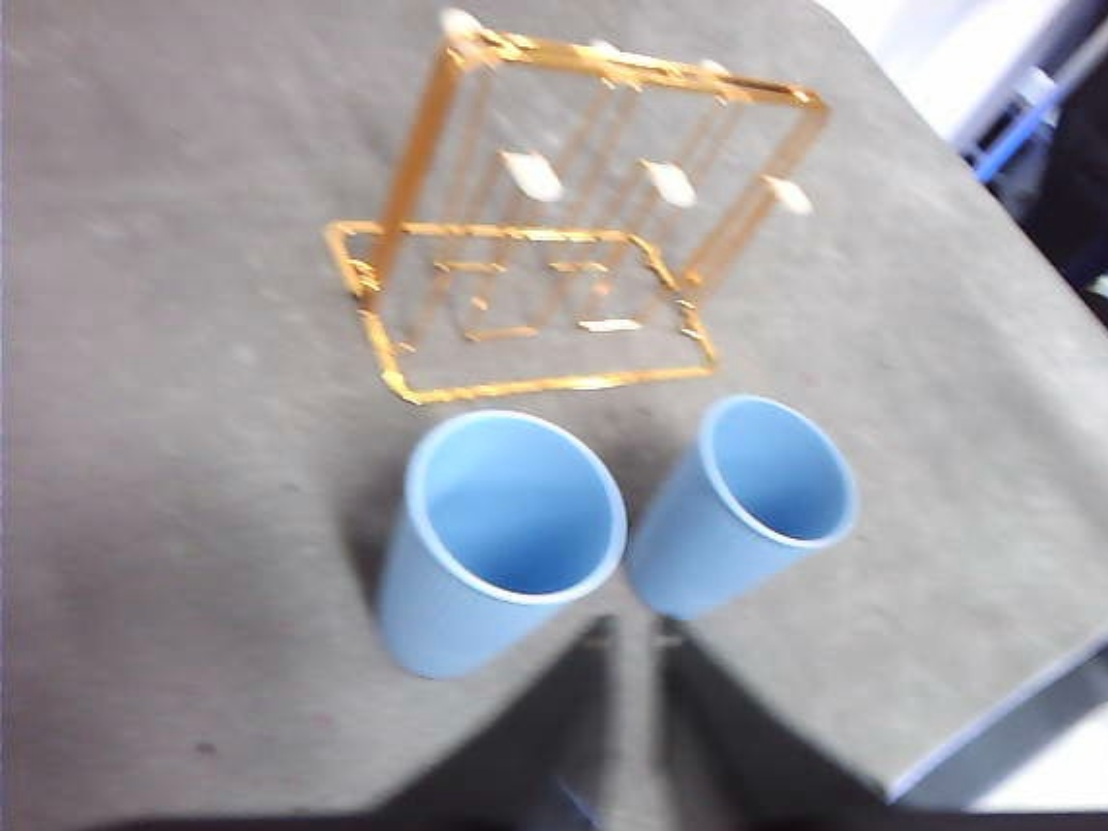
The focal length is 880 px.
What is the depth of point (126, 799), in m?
0.315
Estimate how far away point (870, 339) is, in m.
0.692
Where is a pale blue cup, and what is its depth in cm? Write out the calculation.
Position in the image: (510, 531)
Endpoints: (379, 599), (594, 454)
Apparent span = √((594 − 379)² + (599 − 454)²) = 259 px
Real span ≈ 10.6 cm
Distance from the camera = focal length × real span ÷ apparent span = 880 × 10.6 ÷ 259 = 36.0 cm
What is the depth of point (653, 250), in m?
0.629
